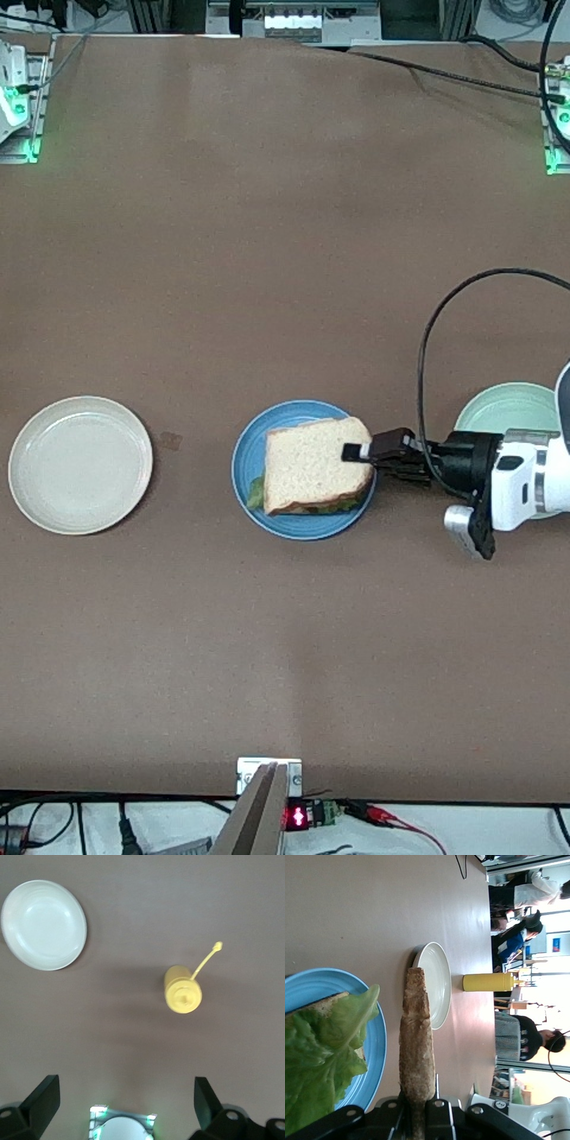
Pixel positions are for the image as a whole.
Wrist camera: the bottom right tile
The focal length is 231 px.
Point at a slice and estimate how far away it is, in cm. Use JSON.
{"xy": [417, 1044], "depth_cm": 12.2}
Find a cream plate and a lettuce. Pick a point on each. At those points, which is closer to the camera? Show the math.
Cream plate: pixel (437, 982), depth ≈ 60.7 cm
Lettuce: pixel (310, 1074), depth ≈ 22.5 cm
Comparison: 22.5 < 60.7
Closer to the camera: lettuce
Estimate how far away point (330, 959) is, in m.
0.295
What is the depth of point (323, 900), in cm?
28.5
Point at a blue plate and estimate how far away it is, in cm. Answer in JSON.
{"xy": [310, 985], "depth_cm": 25.7}
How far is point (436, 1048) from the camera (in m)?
0.616
